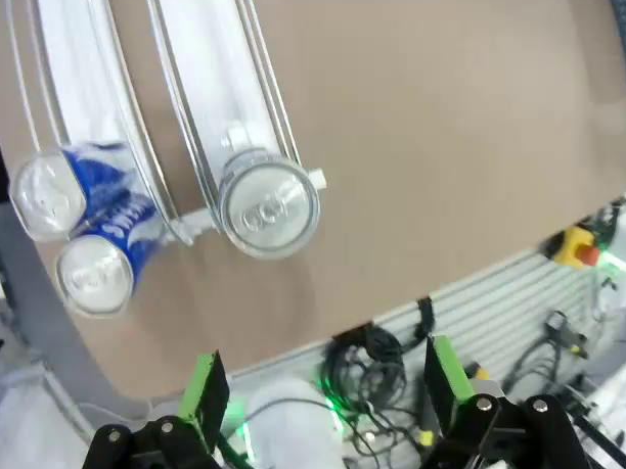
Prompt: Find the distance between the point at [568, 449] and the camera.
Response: 6.6 cm.

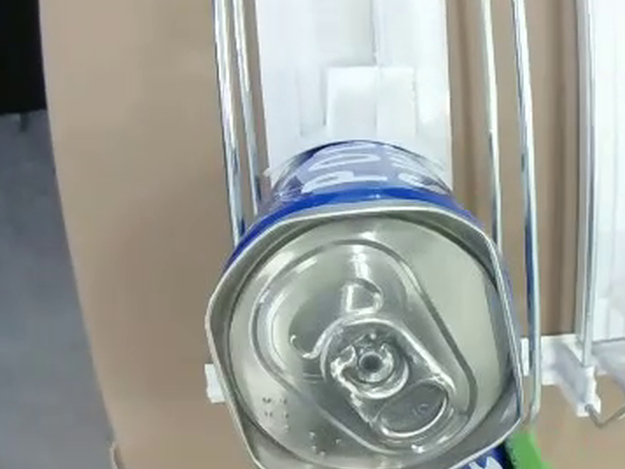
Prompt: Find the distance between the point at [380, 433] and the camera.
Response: 9.7 cm.

